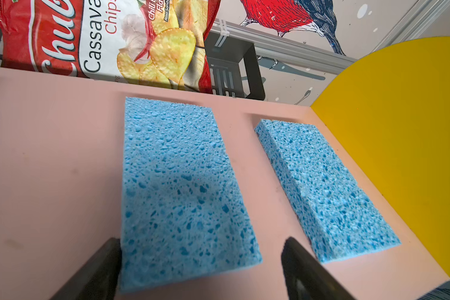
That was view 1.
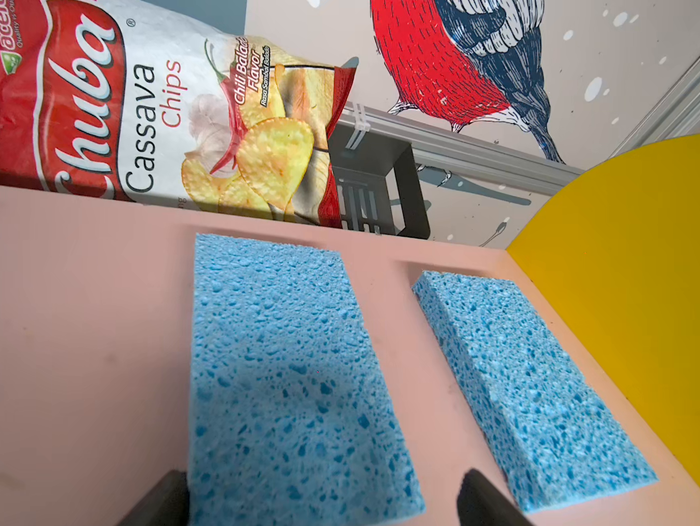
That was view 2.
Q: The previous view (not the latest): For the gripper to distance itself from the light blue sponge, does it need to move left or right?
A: Left
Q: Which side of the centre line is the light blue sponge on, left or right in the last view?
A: Right
